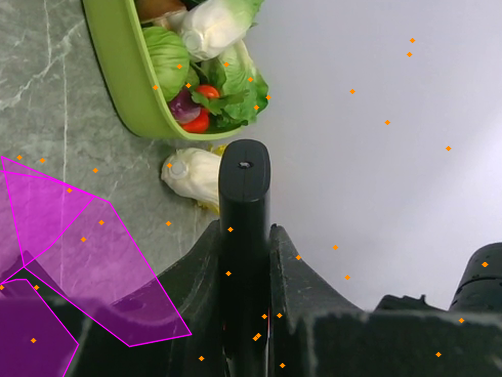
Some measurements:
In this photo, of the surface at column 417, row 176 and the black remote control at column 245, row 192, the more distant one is the surface at column 417, row 176.
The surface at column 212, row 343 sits 91 mm from the camera.
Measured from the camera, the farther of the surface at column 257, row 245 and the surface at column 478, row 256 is the surface at column 478, row 256.
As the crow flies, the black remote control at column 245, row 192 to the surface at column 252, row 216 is 6 mm.
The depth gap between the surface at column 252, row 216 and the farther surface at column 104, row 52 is 400 mm.
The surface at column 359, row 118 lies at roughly 773 mm from the camera.
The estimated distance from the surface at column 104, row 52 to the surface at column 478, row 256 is 461 mm.
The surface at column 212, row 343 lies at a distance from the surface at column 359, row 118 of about 737 mm.
